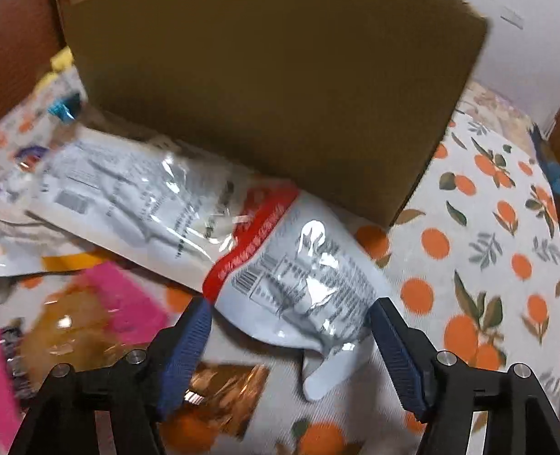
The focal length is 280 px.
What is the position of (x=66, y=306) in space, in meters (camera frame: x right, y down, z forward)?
(-0.117, 0.043, 0.117)

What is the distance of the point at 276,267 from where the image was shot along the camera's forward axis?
109 millimetres

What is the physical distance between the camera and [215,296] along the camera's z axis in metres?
0.110

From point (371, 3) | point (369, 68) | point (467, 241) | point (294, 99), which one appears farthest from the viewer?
point (467, 241)

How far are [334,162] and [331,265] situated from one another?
5.4cm

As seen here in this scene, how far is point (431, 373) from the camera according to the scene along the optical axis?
0.063 metres

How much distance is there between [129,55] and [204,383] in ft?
0.642

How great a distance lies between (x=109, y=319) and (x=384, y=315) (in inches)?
4.96

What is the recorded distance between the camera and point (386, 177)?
126mm

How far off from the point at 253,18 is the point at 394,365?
13.9 cm

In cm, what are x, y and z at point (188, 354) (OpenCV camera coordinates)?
(-3.1, 4.3, 8.5)

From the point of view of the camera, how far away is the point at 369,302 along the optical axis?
112 mm

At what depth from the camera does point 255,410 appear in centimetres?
10.2

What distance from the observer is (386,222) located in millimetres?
151

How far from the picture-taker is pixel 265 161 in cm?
16.4

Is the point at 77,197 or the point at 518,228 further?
the point at 518,228

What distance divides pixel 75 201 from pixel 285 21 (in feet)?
0.439

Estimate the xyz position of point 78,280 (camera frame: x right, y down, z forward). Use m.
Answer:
(-0.114, 0.030, 0.127)

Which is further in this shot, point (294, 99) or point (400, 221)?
point (400, 221)

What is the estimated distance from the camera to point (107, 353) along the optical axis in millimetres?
108

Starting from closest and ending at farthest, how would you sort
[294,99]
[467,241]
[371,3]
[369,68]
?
[371,3] → [369,68] → [294,99] → [467,241]

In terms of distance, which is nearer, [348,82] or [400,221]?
[348,82]

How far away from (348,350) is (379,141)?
90 millimetres
